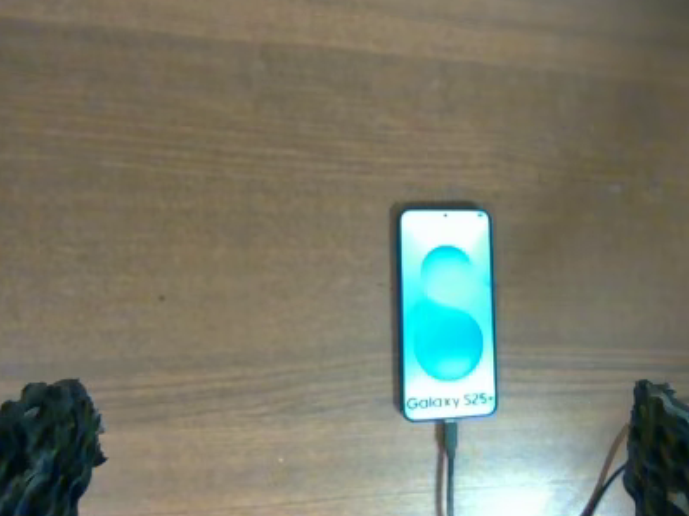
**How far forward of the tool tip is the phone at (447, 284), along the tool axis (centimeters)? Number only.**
29.3

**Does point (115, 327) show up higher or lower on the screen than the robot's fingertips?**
higher

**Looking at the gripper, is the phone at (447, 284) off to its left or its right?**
right

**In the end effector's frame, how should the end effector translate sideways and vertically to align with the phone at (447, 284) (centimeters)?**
5.7 right, 16.3 down

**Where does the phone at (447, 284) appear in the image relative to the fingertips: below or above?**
above

